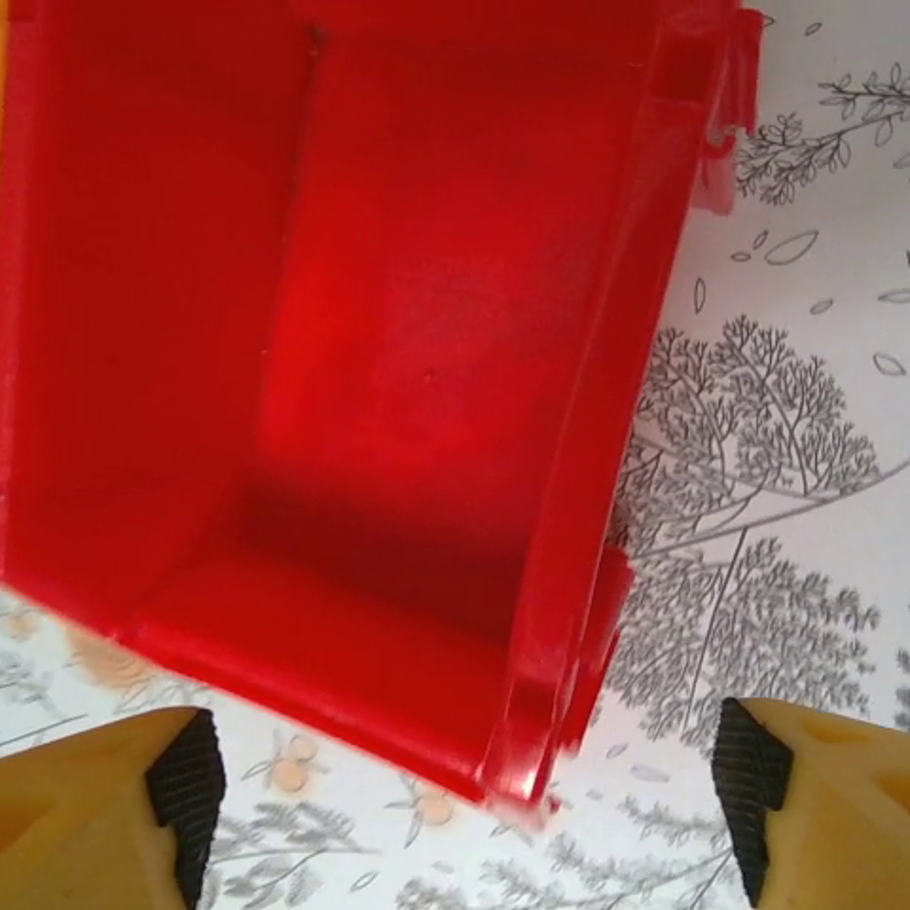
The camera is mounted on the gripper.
To line up with the red bin located at (x=332, y=254), does the gripper go right or left?
Left.

Would a 24 centimeters advance of the gripper push its fingertips past the spot where they're even with the red bin located at (x=332, y=254)?
Yes.

